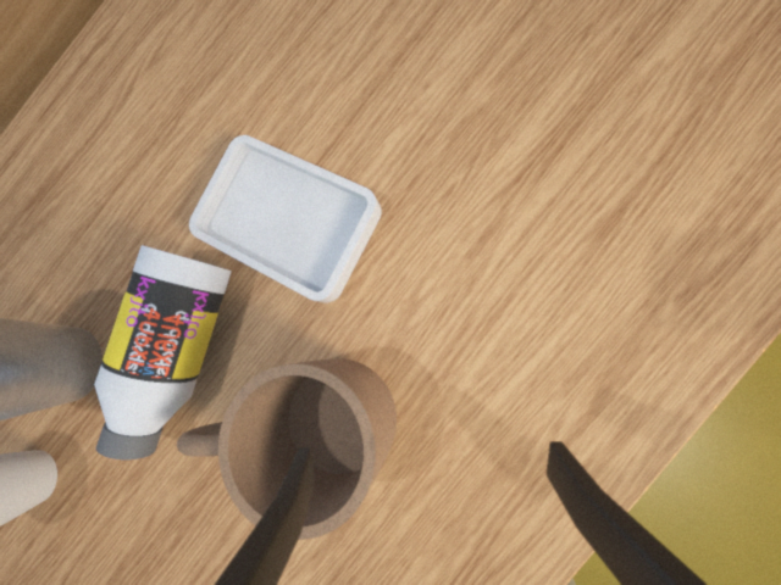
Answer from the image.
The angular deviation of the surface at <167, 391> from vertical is 23 degrees.
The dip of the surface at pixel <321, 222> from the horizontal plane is 0 degrees.
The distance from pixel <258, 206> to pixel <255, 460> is 15.5 cm.
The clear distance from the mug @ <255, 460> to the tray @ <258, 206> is 3.5 cm.
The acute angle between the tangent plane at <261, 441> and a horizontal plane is 89 degrees.
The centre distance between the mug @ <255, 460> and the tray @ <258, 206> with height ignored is 13.0 cm.
